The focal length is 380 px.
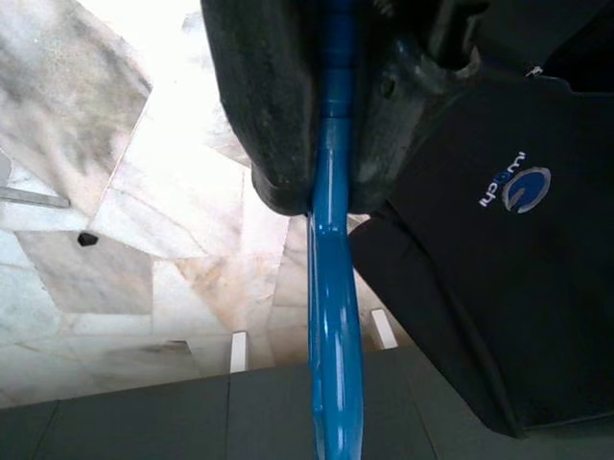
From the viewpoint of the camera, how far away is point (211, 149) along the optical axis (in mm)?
820

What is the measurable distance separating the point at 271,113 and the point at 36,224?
1009mm

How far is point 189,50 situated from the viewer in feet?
2.337

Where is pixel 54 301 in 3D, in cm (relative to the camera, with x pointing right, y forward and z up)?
(-64.7, 97.8, -17.2)

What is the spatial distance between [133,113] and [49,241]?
38.6cm

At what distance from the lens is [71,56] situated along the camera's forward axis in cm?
69.6

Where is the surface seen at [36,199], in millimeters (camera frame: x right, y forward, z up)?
(-582, 823, 74)

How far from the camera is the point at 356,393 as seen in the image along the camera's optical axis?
69 mm

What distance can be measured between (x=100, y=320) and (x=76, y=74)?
0.629 meters

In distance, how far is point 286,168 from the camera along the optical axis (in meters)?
0.071

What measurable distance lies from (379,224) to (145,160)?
629 mm

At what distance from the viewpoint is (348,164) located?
0.245 feet

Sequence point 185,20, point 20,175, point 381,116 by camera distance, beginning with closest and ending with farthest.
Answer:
point 381,116
point 185,20
point 20,175

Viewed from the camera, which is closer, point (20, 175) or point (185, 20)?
point (185, 20)

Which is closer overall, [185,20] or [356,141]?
[356,141]

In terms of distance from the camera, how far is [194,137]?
802mm

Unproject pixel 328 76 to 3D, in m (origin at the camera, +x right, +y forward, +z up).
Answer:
(0.004, 0.068, 0.028)

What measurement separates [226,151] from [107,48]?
0.921ft

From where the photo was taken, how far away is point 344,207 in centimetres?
7.6

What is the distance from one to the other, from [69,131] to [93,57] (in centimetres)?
15.9

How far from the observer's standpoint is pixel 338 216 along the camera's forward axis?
7.5 cm

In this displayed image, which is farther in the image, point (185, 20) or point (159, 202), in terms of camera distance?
point (159, 202)

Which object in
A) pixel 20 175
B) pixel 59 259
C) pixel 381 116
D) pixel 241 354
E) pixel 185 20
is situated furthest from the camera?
pixel 241 354
